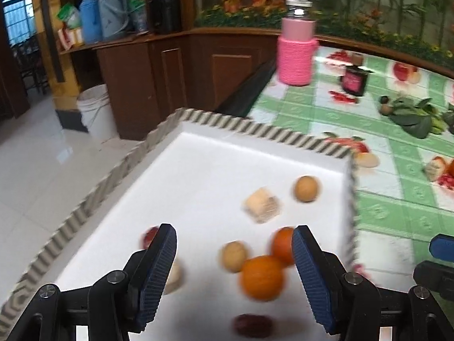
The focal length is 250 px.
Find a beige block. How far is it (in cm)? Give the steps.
Location: (263, 206)
Edge pixels: (251, 217), (273, 195)
Size in pixels = √((273 − 251)² + (217 − 195)²) = 31 px
Actual size ≈ 2.8 cm
Depth = focal length × actual size / size in pixels = 250 × 2.8 / 31 = 22.6 cm
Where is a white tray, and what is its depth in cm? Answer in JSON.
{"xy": [195, 167], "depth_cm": 27.8}
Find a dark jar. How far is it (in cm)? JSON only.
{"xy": [353, 78], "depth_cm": 45.3}
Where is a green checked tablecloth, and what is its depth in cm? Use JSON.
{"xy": [396, 198], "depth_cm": 25.2}
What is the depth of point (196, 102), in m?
1.560
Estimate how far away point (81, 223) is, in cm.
18.2
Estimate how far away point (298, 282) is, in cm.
17.7
